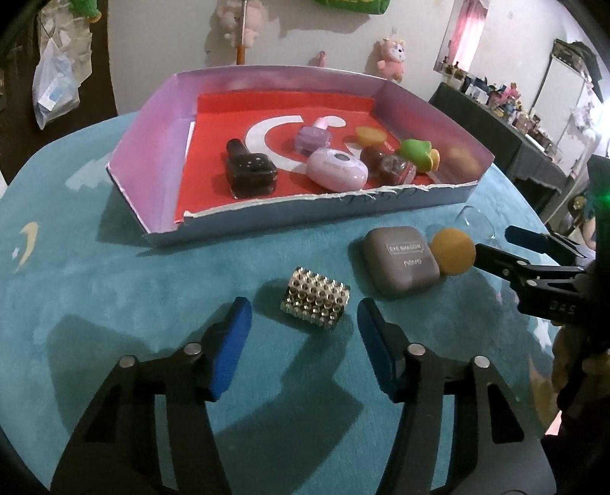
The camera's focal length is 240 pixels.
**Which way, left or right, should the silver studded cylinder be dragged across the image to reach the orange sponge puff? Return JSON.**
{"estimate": "right"}

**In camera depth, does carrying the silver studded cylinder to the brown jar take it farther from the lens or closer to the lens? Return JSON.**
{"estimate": "farther"}

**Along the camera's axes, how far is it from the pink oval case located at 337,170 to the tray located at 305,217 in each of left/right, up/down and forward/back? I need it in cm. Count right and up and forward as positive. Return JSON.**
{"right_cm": -2.5, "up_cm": -3.9, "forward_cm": -2.0}

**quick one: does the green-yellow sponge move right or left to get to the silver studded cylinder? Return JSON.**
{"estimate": "left"}

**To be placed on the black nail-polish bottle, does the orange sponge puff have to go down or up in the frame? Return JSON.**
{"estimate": "up"}

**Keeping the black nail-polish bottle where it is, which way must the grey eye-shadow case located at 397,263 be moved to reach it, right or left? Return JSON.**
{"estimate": "left"}

